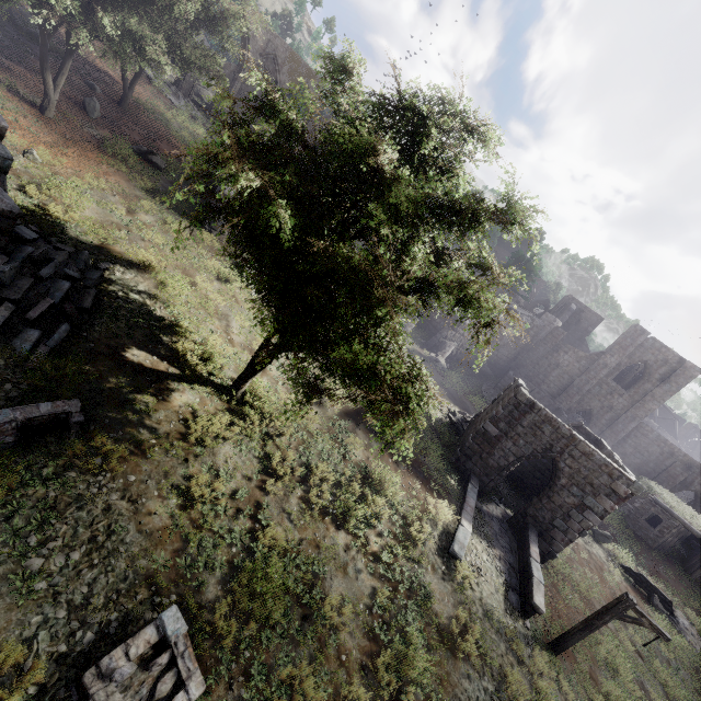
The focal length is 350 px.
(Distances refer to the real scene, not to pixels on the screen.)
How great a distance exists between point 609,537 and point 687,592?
21.8 ft

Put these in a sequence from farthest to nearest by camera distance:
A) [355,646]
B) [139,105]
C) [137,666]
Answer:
[139,105] > [355,646] > [137,666]

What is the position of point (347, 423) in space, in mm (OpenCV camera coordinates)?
(-111, 2945, 14172)

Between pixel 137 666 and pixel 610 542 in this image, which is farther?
pixel 610 542

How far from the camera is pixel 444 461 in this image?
54.8 feet

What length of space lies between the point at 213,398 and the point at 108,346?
308 cm

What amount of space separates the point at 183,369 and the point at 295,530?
5695 millimetres

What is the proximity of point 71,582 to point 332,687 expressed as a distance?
5.49m

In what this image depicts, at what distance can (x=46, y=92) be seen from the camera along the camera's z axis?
49.2 feet

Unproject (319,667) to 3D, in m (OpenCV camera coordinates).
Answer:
(-0.65, 6.56, 7.25)

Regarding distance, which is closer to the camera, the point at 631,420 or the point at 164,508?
the point at 164,508

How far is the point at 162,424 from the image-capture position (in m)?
8.90

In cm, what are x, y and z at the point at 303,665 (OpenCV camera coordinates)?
(-94, 638, 710)

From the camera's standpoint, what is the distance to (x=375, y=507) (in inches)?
449

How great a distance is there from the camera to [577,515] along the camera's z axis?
1530 centimetres

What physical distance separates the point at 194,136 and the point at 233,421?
26.2 meters

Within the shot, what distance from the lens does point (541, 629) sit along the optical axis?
12828 mm

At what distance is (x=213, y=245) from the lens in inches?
704

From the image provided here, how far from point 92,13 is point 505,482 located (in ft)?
92.3

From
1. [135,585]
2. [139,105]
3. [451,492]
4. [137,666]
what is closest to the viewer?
[137,666]

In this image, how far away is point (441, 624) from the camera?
31.6 feet

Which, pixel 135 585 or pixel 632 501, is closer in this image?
pixel 135 585

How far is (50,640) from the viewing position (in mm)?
5258
